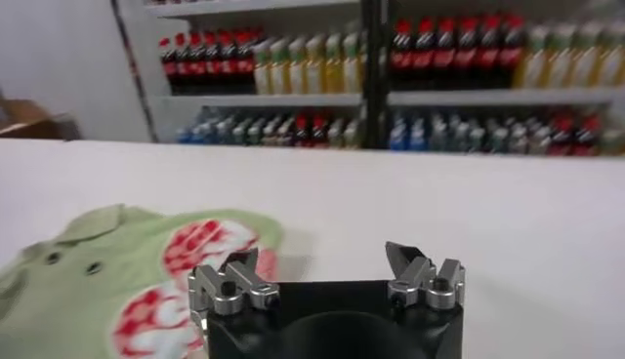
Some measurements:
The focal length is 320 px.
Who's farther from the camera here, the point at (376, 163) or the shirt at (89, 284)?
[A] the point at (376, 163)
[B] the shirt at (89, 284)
A
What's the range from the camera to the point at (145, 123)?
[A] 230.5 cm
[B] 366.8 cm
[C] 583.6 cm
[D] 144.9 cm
A
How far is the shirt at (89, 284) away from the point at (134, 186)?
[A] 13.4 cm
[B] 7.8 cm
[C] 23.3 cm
C
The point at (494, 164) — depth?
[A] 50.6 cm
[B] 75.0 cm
A
